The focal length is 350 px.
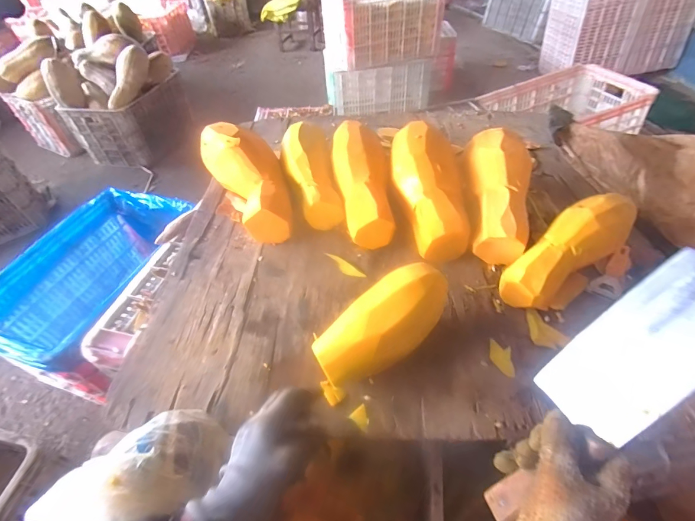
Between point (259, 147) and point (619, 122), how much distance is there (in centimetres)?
120.5

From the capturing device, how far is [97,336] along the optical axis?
0.663m

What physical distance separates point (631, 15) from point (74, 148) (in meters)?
3.067

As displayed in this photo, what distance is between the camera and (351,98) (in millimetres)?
1859

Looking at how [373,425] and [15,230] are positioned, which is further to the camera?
[15,230]

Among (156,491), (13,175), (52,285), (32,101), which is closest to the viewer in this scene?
(156,491)

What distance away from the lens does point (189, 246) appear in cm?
81.2

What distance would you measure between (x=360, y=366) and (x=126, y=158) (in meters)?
1.772

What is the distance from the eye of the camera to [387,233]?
0.703 metres

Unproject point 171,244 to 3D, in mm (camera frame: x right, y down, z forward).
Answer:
(-421, -37, 844)

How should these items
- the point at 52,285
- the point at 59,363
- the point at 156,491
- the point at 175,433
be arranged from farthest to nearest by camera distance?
the point at 52,285 > the point at 59,363 > the point at 175,433 > the point at 156,491

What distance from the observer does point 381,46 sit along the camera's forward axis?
164.6 cm

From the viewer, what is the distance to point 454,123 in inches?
43.93

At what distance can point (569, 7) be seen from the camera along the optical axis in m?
1.855

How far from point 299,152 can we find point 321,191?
0.110 m

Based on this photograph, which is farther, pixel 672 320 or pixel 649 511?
pixel 649 511

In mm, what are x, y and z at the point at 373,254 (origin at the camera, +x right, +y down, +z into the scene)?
(56, -13, 759)

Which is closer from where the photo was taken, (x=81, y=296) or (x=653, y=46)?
(x=81, y=296)

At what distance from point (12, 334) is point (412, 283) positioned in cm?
104.2

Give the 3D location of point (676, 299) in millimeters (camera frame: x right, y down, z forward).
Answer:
(293, 35, 315)

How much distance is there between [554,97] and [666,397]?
1555 mm

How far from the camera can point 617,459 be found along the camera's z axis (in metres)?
0.290

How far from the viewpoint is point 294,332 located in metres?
0.643
